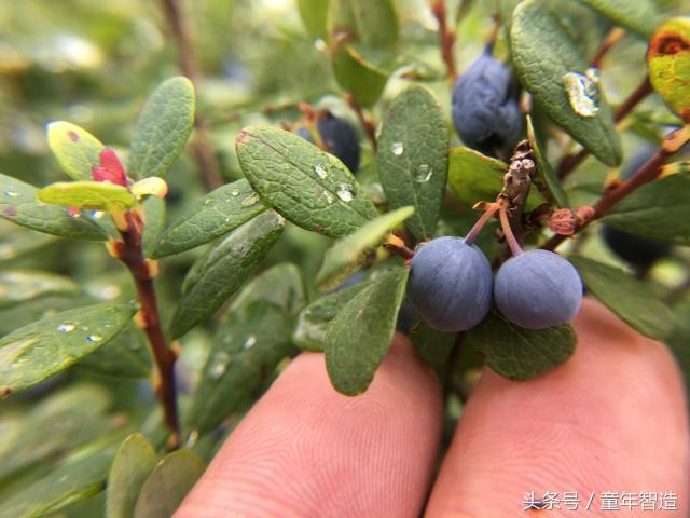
Hey, how wide's the green leaf at <414, 157>? Tell me briefly.
Close to 0.6 cm.

How much does the thin branch at <151, 322> measure along its longest side? Answer in a sentence.
It's about 2.1 cm long.

How far away from the viewer does the thin branch at <151, 322> sit? Answer in a sentence.
The thin branch at <151, 322> sits about 7.5 cm away.

How far is the green leaf at <414, 157> from me, looking through this camera? Tell me briefly.
Looks like 7.1 cm.

